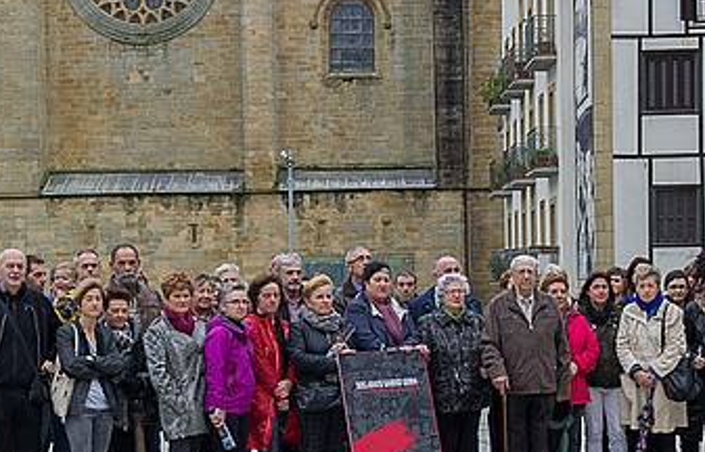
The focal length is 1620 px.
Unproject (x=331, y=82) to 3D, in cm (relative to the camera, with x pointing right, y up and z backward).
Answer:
(-60, 406, -4610)

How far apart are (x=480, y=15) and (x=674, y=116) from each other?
628 inches

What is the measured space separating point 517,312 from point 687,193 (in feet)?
63.0

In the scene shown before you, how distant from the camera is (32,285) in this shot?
11.4 meters

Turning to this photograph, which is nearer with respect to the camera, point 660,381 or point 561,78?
point 660,381

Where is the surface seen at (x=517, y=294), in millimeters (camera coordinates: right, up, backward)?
(1185, -489, -11686)

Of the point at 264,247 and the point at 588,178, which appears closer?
the point at 588,178

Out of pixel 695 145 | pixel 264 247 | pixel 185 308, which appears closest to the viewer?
pixel 185 308

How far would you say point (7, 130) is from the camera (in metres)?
44.2

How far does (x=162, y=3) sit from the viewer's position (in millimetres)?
46201

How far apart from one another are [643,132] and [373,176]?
52.4 ft

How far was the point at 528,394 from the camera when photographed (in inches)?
456

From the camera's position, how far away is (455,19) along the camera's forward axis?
4508cm

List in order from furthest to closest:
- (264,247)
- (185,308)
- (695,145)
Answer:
(264,247) > (695,145) > (185,308)

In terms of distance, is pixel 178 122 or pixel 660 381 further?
pixel 178 122

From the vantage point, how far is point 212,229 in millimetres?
43999

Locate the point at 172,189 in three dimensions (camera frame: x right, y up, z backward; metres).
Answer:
(-4.93, 1.00, -44.35)

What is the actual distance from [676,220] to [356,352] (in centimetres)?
1991

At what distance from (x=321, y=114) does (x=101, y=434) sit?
35.7 m

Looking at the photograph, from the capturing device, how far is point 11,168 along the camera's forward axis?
1737 inches

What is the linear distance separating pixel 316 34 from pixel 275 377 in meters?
35.4

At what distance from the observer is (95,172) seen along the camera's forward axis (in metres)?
45.5

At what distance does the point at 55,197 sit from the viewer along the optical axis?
4400 cm
